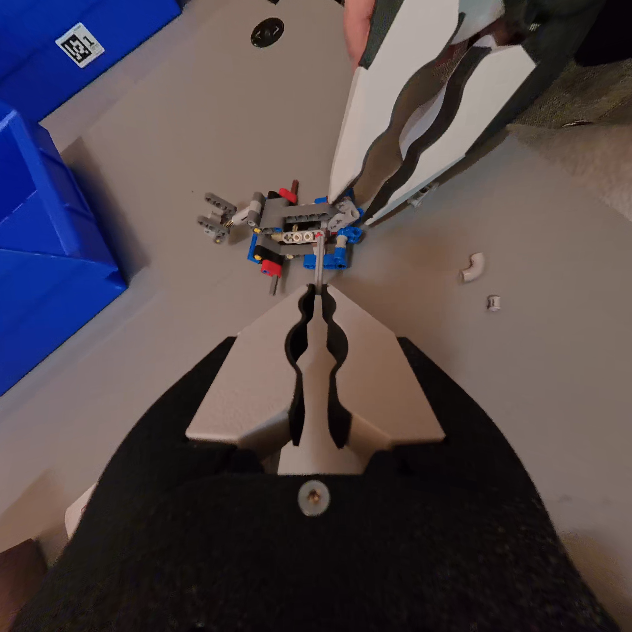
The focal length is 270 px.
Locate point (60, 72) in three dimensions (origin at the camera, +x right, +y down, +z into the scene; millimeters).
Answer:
(-331, -315, 344)

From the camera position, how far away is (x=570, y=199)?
6.67 inches

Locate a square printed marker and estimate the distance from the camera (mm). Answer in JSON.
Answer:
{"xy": [79, 45], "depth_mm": 331}

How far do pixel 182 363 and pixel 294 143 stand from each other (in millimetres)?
208

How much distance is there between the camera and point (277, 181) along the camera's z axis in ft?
0.741

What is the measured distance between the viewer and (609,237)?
0.160 m

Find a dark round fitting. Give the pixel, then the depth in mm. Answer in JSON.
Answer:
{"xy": [267, 32], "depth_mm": 262}

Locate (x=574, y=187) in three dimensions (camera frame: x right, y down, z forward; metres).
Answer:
(0.166, -0.083, 0.170)

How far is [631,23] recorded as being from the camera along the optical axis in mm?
205

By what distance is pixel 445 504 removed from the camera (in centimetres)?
4.9

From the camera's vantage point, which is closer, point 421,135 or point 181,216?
point 421,135

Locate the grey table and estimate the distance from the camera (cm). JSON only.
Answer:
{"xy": [171, 154], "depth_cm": 26.2}

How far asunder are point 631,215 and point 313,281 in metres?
0.247

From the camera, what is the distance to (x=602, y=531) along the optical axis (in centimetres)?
13.6

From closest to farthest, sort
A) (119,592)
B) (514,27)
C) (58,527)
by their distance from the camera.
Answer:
(119,592), (514,27), (58,527)

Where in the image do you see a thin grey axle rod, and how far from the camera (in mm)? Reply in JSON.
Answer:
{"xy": [319, 260], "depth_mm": 155}

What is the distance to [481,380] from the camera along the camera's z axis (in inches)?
6.39

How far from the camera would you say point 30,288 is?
0.183 metres

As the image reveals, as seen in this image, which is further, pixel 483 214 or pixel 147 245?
pixel 147 245

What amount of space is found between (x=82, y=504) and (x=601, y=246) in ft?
1.338

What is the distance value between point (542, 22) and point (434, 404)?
0.175 m
